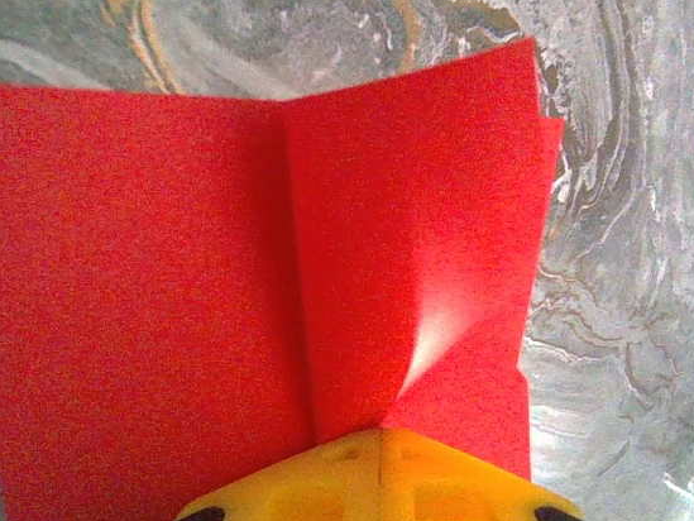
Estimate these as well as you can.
(1) Compute the depth of the paper at (149, 259) in camera coordinates.
Solution: about 5.8 centimeters
(2) What's farther from the viewpoint: the point at (664, 111) or the point at (4, 243)?
Solution: the point at (664, 111)
(3) Which is at less depth: the point at (676, 417) or the point at (589, 162)?
Solution: the point at (589, 162)
(4) So which is further, the point at (77, 431) or the point at (609, 401)?
Solution: the point at (609, 401)
(5) Guess how far the point at (453, 500) is from the lens.
Solution: about 7.0 centimeters
(6) What distance separates the paper at (149, 259) from the point at (664, 111)?
Solution: about 14.1 centimeters
